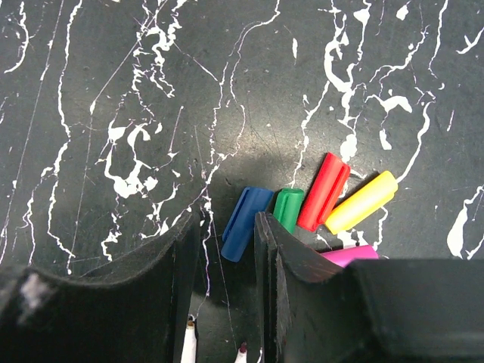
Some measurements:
how long is the red cap seen at (327,188) actually, not in the image
No need to be exact. Don't use digits. -> four centimetres
how far is it the red cap seen at (327,188) to the white pen seen at (190,338)
No need to be exact. Don't use digits. -> eleven centimetres
How far from the camera would you say the green cap seen at (290,198) is? No need to be exact. Don't use digits. -> fifteen centimetres
distance from camera to the blue cap seen at (254,200)? No need to be exact. Don't use digits. -> sixteen centimetres
